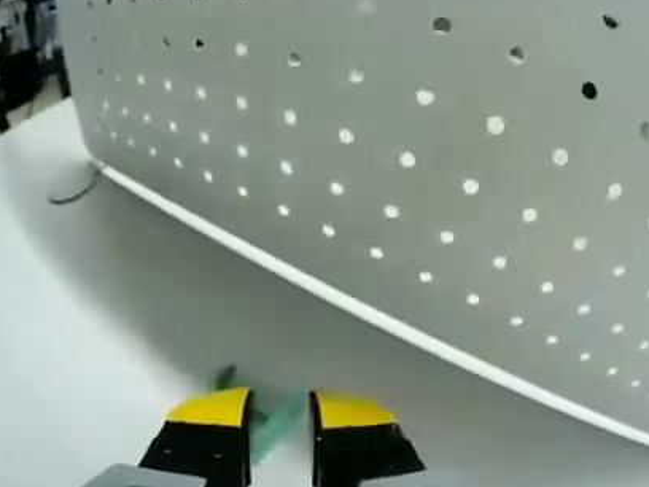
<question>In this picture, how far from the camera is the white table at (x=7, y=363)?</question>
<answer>4.8 in.</answer>
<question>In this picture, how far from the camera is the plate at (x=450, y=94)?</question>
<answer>3.9 in.</answer>
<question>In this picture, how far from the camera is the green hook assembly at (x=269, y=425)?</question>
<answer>5.2 in.</answer>
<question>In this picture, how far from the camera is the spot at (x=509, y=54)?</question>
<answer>3.1 in.</answer>
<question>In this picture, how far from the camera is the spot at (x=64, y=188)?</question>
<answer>9.0 in.</answer>
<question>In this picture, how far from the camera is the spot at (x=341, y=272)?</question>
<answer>7.1 in.</answer>
